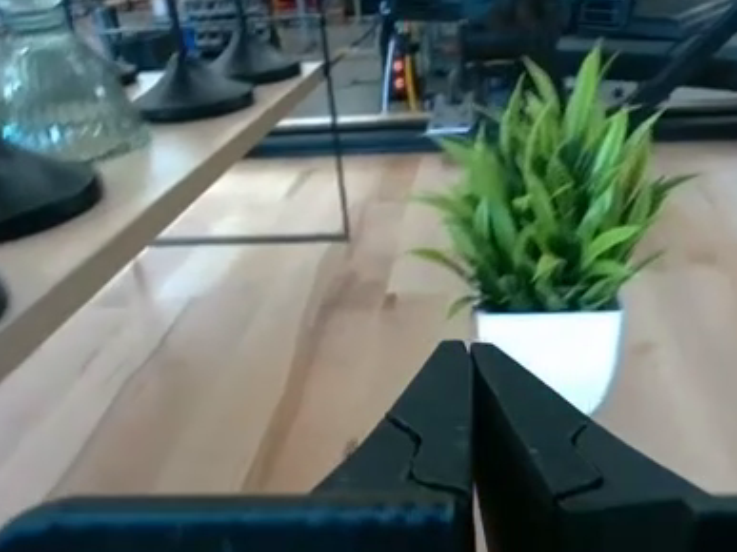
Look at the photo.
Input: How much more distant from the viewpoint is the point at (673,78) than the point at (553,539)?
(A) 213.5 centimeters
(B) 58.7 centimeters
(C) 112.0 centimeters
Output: (B) 58.7 centimeters
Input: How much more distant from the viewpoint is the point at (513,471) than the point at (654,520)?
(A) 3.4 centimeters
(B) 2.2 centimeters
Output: (A) 3.4 centimeters
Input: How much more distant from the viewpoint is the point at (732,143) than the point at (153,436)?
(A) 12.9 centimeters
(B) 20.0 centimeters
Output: (B) 20.0 centimeters
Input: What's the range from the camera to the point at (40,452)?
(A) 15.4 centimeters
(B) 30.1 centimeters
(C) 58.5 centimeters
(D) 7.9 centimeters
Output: (B) 30.1 centimeters
